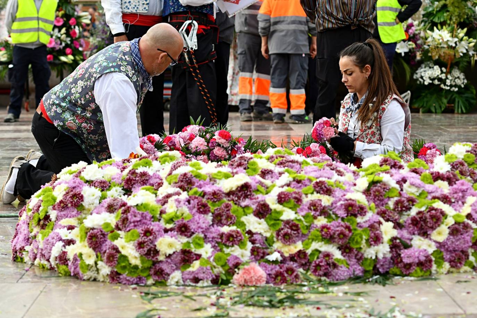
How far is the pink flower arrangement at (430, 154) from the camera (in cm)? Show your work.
Edges: (435, 145), (423, 160)
True size ≈ 13.8 cm
Size in the image = sqrt((435 - 423)^2 + (160 - 145)^2) = 19 px
Focal length ≈ 1400 px
Distance from the camera = focal length * true size / size in the image = 1400 * 13.8 / 19 = 1016.8 cm
